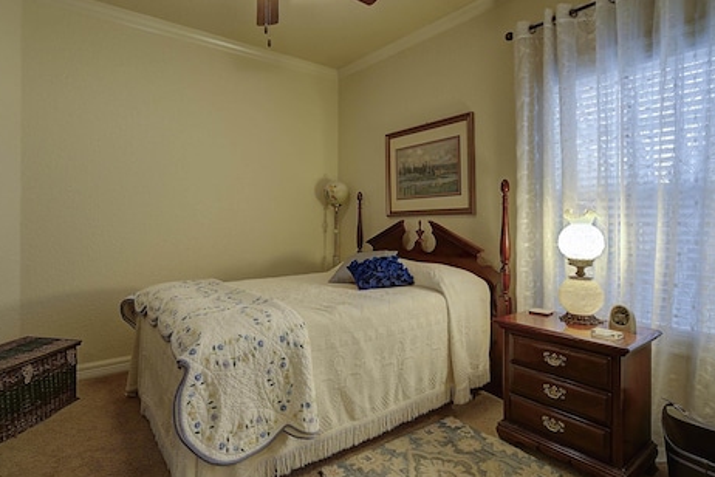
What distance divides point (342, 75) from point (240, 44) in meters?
1.14

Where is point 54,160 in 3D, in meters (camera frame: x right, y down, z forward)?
(-2.17, -0.56, 2.59)

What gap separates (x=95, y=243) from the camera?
9.10 ft

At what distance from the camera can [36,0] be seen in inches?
96.6

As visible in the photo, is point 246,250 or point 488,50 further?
point 246,250

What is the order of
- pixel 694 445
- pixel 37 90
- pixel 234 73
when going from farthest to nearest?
pixel 234 73 > pixel 37 90 > pixel 694 445

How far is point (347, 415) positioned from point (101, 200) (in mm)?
2368

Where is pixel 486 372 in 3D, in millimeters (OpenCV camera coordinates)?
(820, 854, 2575)

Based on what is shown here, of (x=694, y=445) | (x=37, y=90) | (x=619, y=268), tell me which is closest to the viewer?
(x=694, y=445)

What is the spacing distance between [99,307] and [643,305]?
350cm

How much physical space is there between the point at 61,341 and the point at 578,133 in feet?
11.3

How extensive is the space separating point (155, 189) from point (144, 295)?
1.16m

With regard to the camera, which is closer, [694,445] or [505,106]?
[694,445]

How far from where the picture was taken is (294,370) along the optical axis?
1.67 metres

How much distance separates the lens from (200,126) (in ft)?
10.5

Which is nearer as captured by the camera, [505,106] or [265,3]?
[265,3]

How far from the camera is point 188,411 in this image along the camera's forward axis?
136 cm

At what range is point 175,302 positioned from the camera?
187cm

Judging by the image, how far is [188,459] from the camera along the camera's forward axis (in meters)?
1.42

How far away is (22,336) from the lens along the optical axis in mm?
2513

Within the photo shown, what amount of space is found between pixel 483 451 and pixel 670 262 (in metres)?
1.29

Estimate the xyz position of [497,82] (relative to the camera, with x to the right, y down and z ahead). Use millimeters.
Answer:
(990, -1118, 2752)

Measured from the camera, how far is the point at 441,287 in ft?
7.97
